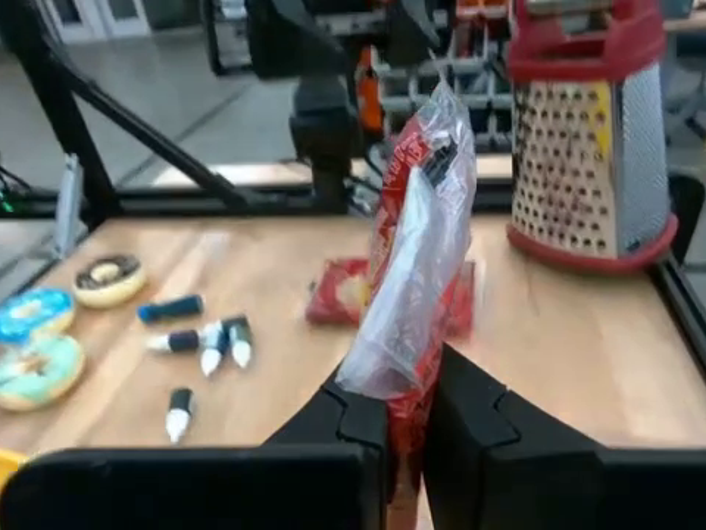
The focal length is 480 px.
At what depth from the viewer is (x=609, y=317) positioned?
43.8cm

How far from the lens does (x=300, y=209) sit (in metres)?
0.66

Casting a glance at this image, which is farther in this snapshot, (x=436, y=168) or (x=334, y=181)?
(x=334, y=181)

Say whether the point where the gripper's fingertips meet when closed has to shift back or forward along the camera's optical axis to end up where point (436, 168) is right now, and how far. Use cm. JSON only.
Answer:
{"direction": "back", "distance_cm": 2.1}

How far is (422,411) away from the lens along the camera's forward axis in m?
0.08

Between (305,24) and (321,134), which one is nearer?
(305,24)

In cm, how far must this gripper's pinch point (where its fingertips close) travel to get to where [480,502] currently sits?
5.1

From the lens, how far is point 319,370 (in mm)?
426

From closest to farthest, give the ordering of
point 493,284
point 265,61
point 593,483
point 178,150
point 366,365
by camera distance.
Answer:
point 593,483 → point 366,365 → point 265,61 → point 493,284 → point 178,150

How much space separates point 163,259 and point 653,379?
54.9 cm

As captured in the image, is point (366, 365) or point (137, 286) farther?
point (137, 286)

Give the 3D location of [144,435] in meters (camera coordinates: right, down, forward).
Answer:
(-0.172, 0.140, 0.388)

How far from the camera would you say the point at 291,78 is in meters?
0.30

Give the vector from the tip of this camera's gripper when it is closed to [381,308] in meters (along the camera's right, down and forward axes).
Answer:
(-0.005, -0.013, -0.034)

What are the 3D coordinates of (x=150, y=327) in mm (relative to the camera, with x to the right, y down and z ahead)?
(-216, 67, 504)

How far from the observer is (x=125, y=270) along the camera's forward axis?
55.4 centimetres

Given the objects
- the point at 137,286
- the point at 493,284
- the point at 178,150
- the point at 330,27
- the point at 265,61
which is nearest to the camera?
the point at 265,61

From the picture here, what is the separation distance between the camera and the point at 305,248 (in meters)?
0.60

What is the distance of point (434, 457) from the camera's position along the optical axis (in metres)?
0.08

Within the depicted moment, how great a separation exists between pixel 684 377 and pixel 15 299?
0.66 meters

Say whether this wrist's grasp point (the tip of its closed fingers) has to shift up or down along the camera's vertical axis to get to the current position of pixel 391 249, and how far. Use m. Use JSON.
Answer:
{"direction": "up", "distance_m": 0.022}

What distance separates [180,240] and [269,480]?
2.167 ft

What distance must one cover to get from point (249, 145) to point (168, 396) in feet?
9.25

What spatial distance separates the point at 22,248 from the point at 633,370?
2916 mm

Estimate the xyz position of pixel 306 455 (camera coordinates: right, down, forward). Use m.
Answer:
(-0.003, 0.014, 0.035)

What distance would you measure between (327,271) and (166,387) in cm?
20.0

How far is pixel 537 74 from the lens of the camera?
419 mm
